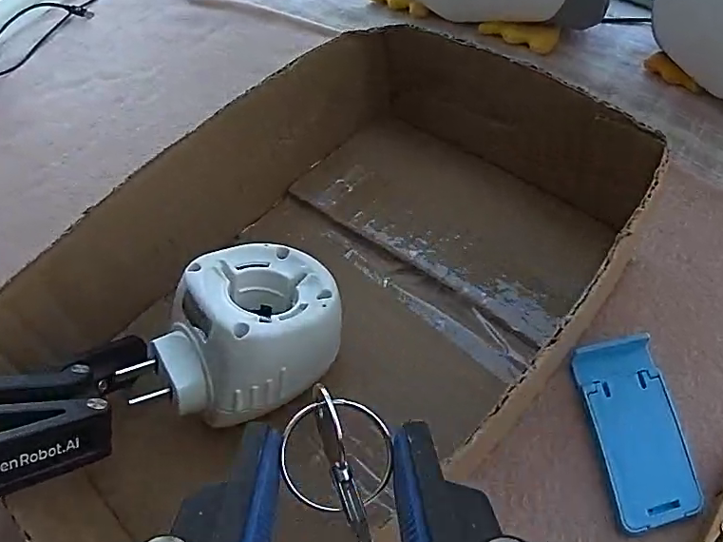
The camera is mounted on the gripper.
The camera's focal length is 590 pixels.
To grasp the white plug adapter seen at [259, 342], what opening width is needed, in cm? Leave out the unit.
7.0
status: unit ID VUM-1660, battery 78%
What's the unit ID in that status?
VUM-1660
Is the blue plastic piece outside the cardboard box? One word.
Yes
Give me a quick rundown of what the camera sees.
A gripper holds a metal ring over an open cardboard box with a white plug-in device inside, while a blue plastic piece lies outside the box and another black arm reaches in from the left.
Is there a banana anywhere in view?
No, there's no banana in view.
